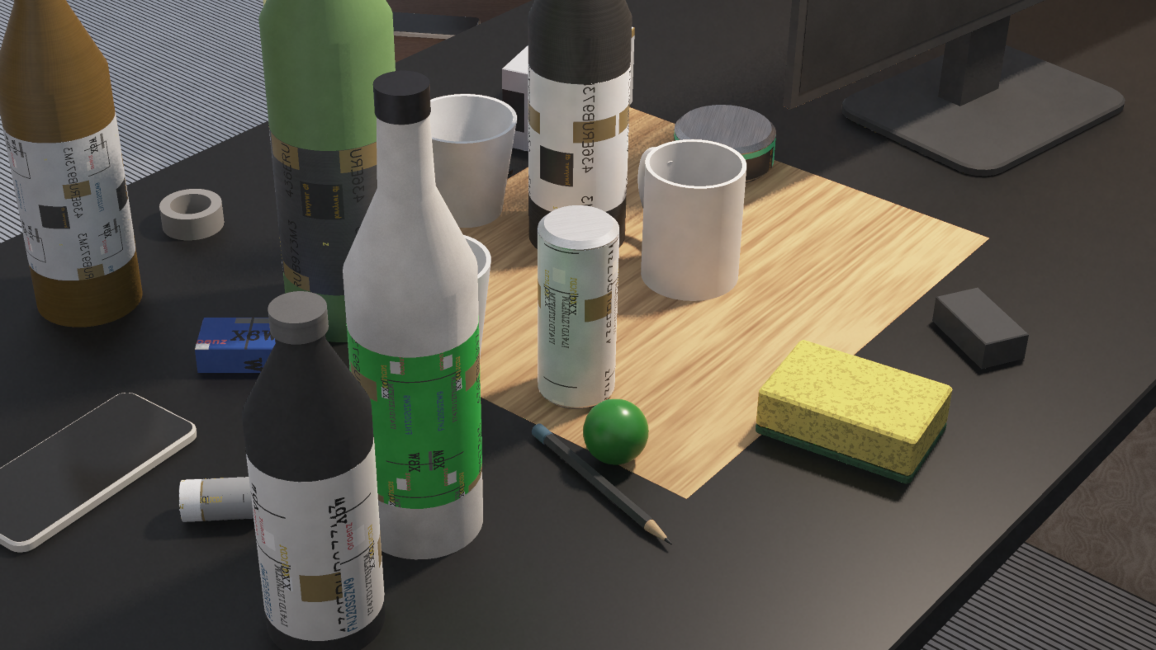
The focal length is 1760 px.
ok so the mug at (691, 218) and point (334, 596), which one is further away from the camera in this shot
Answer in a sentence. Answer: The mug at (691, 218) is farther.
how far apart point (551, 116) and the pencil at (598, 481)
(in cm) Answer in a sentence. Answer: I'd say 30.7 cm.
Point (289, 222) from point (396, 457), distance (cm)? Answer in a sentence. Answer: The distance is about 26.0 cm.
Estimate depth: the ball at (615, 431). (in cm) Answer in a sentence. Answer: I'd say 111.7 cm.
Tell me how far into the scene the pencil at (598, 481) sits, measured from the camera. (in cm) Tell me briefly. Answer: Estimated at 111.7 cm.
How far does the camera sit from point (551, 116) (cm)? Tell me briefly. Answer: Close to 128.9 cm.
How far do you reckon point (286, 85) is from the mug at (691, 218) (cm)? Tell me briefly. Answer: Straight line: 30.8 cm.
